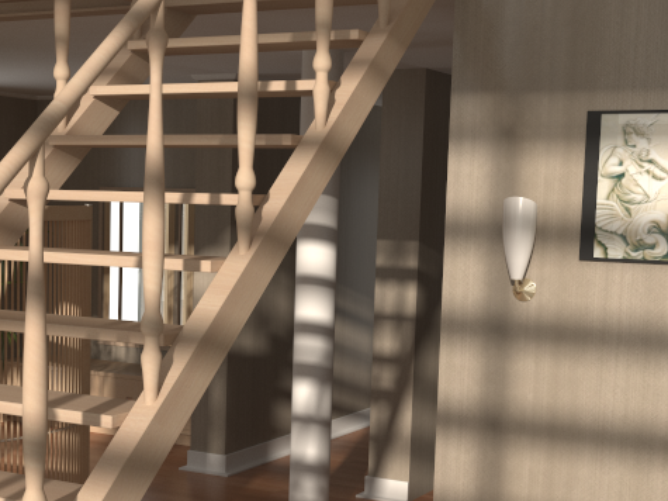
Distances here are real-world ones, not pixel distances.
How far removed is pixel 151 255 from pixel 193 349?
0.92 feet

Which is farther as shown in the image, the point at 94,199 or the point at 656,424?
the point at 656,424

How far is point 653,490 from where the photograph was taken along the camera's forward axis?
13.6 ft

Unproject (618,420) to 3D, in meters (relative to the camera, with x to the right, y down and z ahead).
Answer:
(0.94, 0.56, 4.20)

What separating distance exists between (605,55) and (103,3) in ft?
6.53

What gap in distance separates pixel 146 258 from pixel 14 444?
226 inches

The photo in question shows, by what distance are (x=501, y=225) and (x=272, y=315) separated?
3768 millimetres

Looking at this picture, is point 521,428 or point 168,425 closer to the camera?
point 168,425

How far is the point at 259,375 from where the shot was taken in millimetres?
7849

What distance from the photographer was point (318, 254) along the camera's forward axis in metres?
6.09

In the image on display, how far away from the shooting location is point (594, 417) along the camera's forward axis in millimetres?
4235

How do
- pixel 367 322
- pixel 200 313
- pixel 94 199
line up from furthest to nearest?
pixel 367 322
pixel 94 199
pixel 200 313

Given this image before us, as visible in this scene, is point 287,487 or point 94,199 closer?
point 94,199

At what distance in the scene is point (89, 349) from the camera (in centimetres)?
451

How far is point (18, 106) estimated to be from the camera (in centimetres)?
919

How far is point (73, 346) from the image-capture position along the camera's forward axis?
4.34m

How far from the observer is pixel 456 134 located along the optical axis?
14.5 feet

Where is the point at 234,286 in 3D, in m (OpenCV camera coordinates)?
(-0.25, 0.09, 3.13)

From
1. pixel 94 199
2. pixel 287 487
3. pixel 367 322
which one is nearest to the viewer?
pixel 94 199

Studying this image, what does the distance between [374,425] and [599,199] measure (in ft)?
10.3

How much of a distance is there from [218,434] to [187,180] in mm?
2096

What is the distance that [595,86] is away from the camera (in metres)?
4.21

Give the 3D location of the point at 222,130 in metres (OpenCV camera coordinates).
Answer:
(-0.66, -0.71, 7.45)
